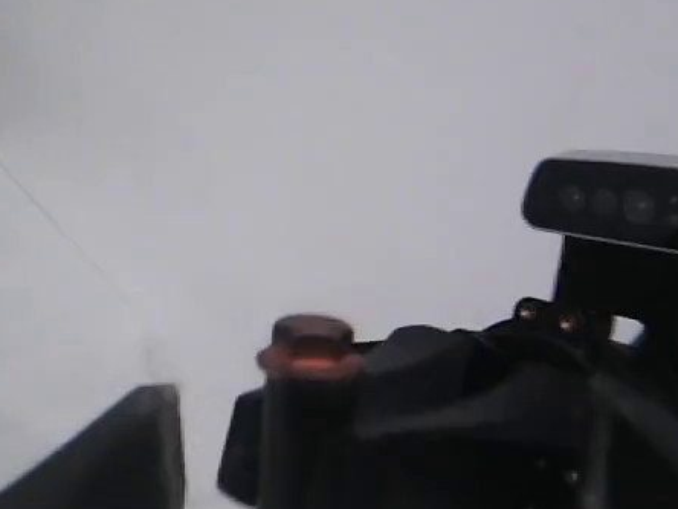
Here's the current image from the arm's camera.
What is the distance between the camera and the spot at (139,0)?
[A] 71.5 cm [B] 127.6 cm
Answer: A
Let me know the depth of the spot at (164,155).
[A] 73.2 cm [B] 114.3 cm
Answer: A
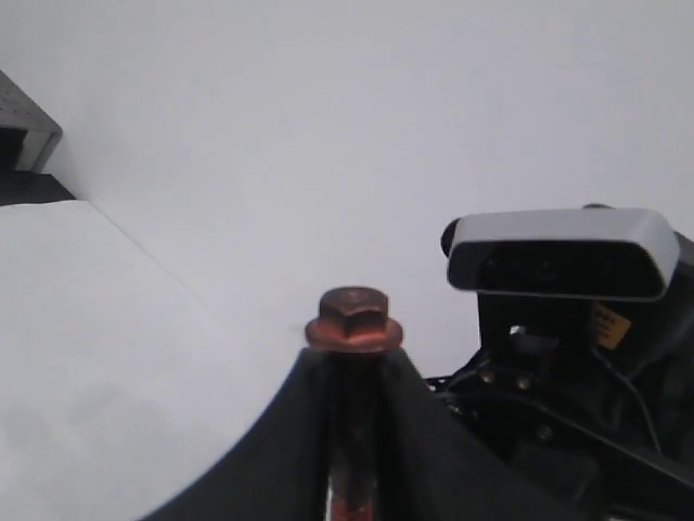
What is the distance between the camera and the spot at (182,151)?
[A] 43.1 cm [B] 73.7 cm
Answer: B
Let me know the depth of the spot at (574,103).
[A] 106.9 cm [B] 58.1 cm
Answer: B
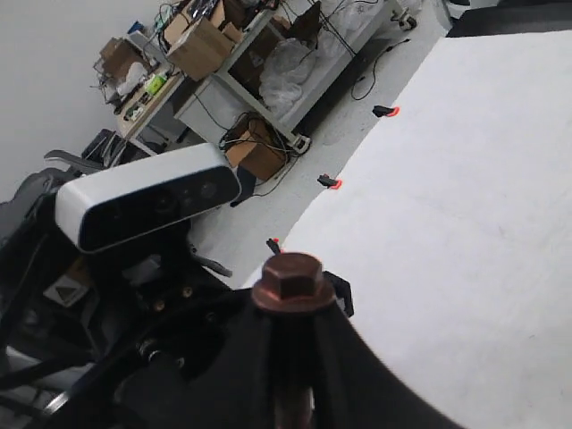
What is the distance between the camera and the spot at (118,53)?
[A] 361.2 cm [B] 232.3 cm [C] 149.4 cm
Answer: A
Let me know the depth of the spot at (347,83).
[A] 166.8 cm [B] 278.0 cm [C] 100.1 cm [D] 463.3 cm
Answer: B
